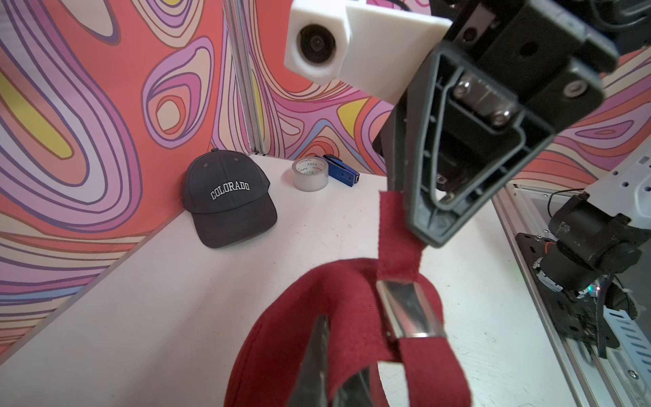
From the camera, how far is the spot at <591, 36>? [mm] A rough figure will do. -> 96 millimetres.
Can you tell me which is farther away, the spot at <527, 146> or the spot at <382, 347>? -> The spot at <527, 146>.
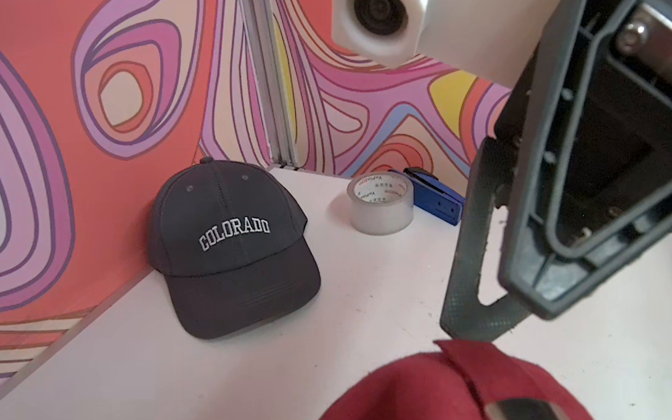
From the camera, how far is the spot at <550, 304>? [mm] A rough figure will do. -> 91 millimetres.
Can you tell me which is farther away, the spot at <538, 110> or the spot at <80, 75>? -> The spot at <80, 75>.
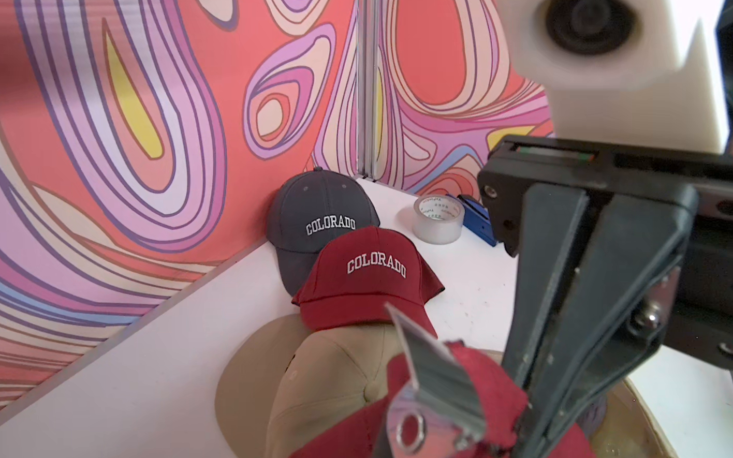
From the camera, how far is the spot at <187, 35>? [mm] A rough figure will do. -> 478 millimetres.
Can you tell me which is farther away, the spot at <63, 329> or the spot at <471, 61>? -> The spot at <471, 61>.
